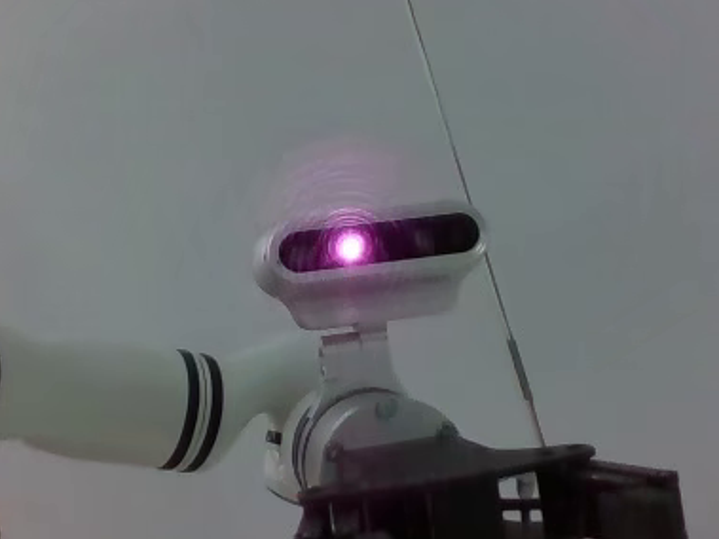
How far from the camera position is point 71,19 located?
81.2cm

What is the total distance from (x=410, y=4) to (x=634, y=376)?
29.8 centimetres

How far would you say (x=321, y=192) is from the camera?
807 millimetres

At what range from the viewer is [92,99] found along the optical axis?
2.677 ft

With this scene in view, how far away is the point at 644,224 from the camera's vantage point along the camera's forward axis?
0.786 meters

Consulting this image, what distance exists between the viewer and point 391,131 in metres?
0.798

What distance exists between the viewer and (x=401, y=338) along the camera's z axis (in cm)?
80.1

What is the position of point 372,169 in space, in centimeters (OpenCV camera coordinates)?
(0.9, -7.0, 80.2)

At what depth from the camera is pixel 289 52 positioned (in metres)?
0.799

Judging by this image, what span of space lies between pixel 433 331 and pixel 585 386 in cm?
11.1

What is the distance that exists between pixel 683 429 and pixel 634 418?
0.033 meters

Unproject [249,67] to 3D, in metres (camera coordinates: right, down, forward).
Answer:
(-0.077, -0.142, 0.803)

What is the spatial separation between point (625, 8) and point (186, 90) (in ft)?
1.006

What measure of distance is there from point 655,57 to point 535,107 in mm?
85

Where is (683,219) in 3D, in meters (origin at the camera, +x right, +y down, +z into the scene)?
(0.220, -0.034, 0.782)

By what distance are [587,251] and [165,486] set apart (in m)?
0.337

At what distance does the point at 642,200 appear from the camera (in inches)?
30.89

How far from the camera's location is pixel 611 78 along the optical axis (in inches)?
30.73
